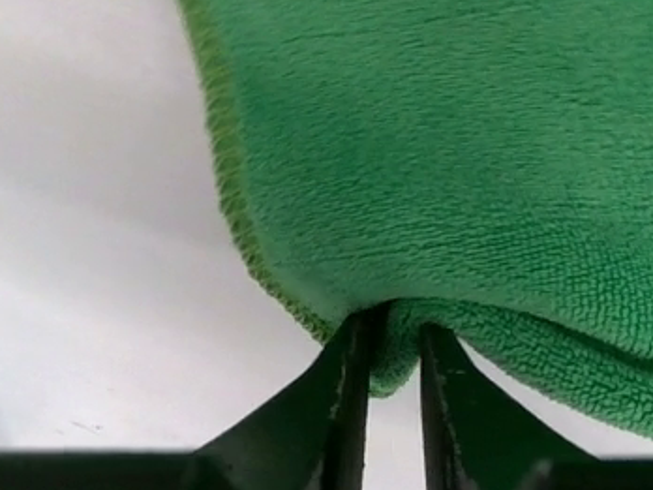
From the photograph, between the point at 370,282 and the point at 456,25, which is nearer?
the point at 456,25

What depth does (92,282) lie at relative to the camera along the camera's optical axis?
200 mm

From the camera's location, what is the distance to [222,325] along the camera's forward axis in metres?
0.19

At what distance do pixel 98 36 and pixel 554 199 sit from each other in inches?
3.56

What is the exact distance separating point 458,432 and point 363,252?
0.06 m

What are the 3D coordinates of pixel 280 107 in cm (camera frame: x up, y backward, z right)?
(2.5, -13.4, -0.8)

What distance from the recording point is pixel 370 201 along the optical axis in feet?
0.44

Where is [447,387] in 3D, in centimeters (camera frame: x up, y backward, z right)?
(-1.9, -9.9, 1.7)

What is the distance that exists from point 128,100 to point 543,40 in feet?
0.27

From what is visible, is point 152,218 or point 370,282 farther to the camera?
point 152,218

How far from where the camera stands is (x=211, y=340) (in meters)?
0.20

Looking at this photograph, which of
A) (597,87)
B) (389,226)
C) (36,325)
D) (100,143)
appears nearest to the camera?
(597,87)

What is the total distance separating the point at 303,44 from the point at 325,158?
0.070ft

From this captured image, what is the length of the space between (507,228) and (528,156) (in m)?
0.01

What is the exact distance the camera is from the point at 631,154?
4.47 inches

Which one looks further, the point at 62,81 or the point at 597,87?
the point at 62,81

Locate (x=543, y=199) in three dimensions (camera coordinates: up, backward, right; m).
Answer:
(0.008, -0.124, 0.038)

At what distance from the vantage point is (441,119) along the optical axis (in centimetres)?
12.3

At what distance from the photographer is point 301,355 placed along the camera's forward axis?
0.613 feet

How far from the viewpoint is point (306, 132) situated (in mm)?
134

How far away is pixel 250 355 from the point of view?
0.20 m

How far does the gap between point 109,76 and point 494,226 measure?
0.265 ft

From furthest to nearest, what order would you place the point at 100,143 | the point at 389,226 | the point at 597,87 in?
the point at 100,143 > the point at 389,226 > the point at 597,87
